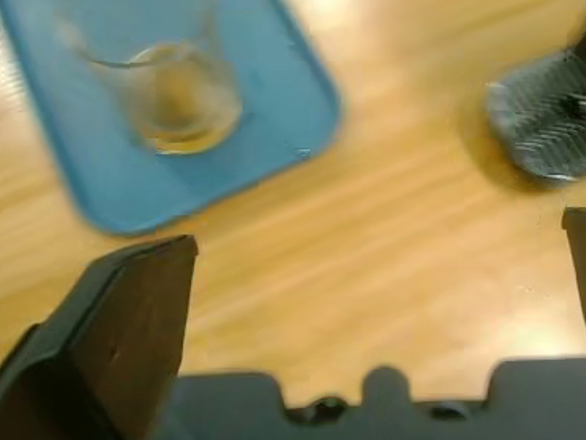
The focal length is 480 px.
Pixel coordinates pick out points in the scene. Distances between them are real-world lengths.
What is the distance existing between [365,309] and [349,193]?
7.4cm

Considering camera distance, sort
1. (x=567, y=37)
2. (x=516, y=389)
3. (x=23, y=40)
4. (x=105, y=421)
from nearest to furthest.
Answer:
(x=516, y=389), (x=105, y=421), (x=567, y=37), (x=23, y=40)

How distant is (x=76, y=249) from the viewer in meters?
0.30

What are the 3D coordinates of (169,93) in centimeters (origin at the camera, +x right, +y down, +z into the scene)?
(-6.2, -6.4, 26.7)

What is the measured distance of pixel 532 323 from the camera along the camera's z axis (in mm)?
258

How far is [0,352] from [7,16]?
0.22 meters

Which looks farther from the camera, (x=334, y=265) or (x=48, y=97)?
(x=48, y=97)

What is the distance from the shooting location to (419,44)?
33.5 centimetres

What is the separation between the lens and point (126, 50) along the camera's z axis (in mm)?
344

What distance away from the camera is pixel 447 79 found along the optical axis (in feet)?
1.06

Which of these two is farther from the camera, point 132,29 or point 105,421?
point 132,29

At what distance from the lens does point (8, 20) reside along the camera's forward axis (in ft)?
1.17

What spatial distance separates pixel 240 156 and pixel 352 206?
76mm

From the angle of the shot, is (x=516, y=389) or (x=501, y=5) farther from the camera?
(x=501, y=5)

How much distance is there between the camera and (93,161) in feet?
1.04

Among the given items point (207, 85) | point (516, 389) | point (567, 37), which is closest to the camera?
point (516, 389)

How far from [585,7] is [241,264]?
1.010 ft

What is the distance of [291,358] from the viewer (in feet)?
0.87

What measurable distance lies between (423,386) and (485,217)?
111 millimetres

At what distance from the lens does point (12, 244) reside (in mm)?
301

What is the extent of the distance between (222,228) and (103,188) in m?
0.07

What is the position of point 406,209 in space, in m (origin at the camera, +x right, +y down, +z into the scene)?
(0.070, -0.007, 0.291)

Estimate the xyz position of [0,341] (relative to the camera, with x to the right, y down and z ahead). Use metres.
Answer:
(-0.156, 0.067, 0.280)
